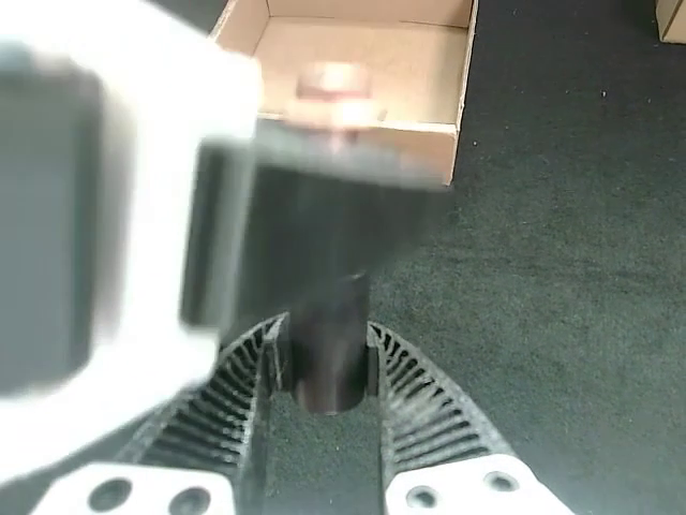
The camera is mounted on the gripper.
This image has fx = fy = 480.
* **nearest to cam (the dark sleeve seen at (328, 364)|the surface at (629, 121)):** The dark sleeve seen at (328, 364)
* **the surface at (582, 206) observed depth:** 0.260 meters
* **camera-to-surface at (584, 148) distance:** 0.284 meters
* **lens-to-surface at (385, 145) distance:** 0.271 meters
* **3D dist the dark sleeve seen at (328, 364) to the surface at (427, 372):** 0.024 meters
